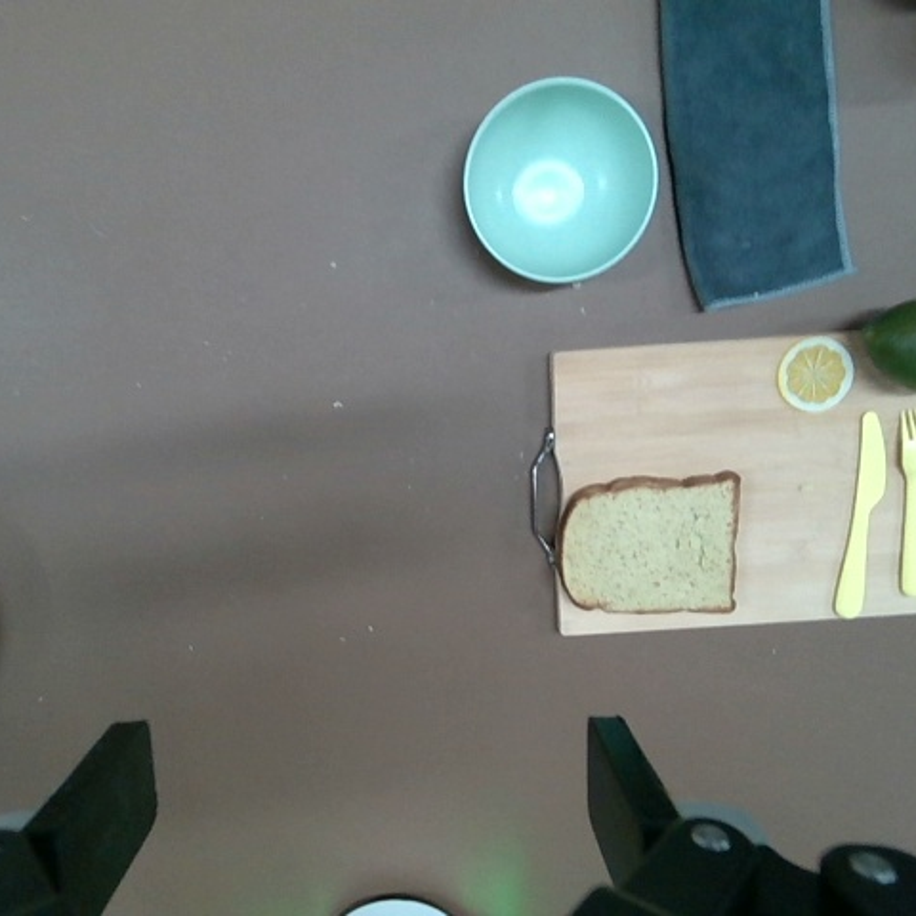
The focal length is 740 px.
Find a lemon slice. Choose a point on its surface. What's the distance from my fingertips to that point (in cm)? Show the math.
Where the fingertips would meet: pixel (371, 729), depth ≈ 16.4 cm
Lemon slice: pixel (817, 367), depth ≈ 57.2 cm
Forward = object depth − fingertip depth = 57.2 − 16.4 = 40.8 cm
Right of the fingertips ≈ 32.1 cm
Down from the fingertips ≈ -13.3 cm
Total distance = √(forward² + right² + down²) = √(40.8² + 32.1² + (-13.3)²) = 53.6 cm
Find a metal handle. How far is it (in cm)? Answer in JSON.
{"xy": [550, 437], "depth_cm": 59.1}
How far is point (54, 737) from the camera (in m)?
0.650
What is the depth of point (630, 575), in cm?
59.8
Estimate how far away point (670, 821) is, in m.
0.112
